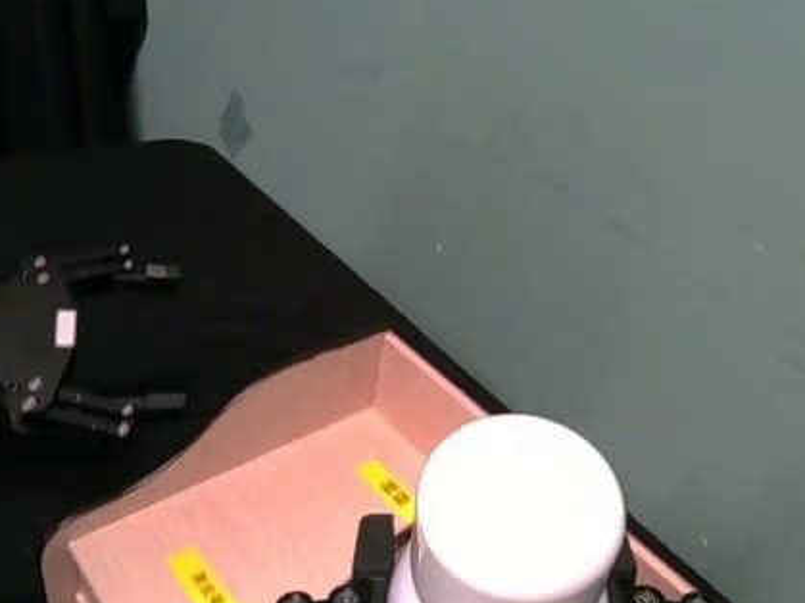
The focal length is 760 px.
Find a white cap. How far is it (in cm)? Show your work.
Position in the image: (519, 504)
Edges: (418, 498), (607, 574)
Apparent span = √((607 - 418)² + (574 - 498)²) = 204 px
Physical span ≈ 3.1 cm
Depth = focal length · physical span / apparent span = 760 · 3.1 / 204 = 11.5 cm
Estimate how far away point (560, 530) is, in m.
0.12
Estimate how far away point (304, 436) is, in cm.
41.0
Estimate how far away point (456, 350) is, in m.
0.64
